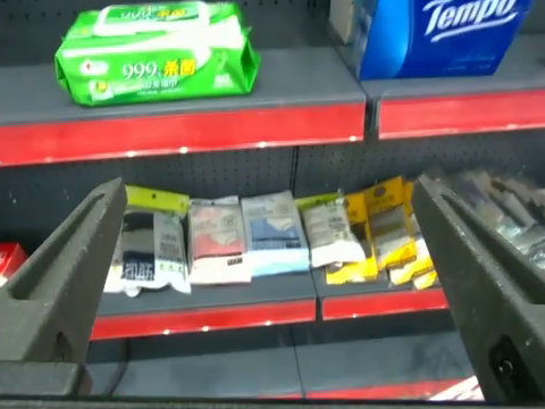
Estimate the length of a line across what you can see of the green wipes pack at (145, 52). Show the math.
Actual size ≈ 18.4 cm
Opposite edges: (56, 59), (248, 44)
Size in the image = √((248 − 56)² + (59 − 44)²) = 193 px
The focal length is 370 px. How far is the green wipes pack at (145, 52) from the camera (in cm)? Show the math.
Distance = focal length × actual size ÷ size in the image = 370 × 18.4 ÷ 193 = 35.3 cm
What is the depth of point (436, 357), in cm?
105.6
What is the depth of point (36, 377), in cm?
6.0
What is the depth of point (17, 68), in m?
0.47
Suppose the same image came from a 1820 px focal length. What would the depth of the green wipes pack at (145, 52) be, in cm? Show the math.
Distance = focal length × actual size ÷ size in the image = 1820 × 18.4 ÷ 193 = 173.5 cm
